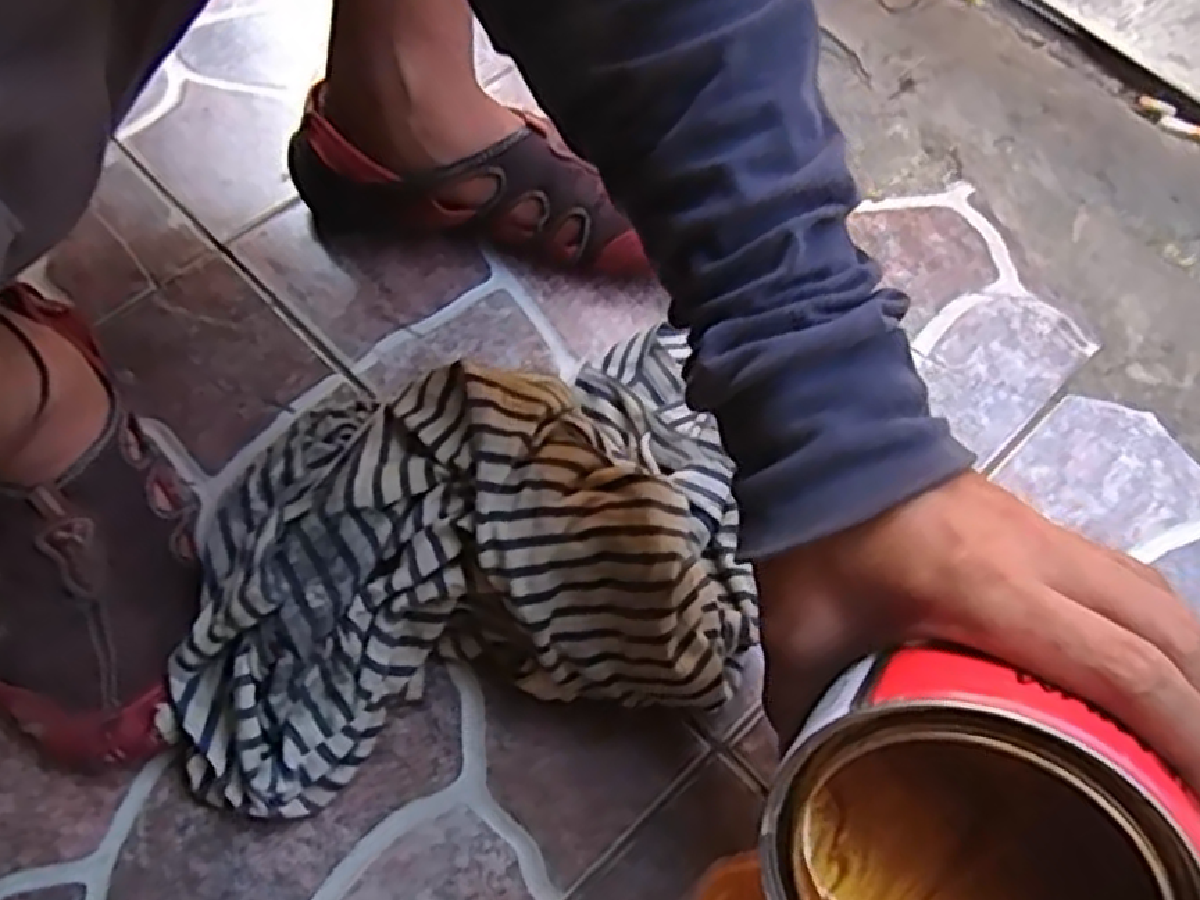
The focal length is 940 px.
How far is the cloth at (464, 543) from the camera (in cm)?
41.0
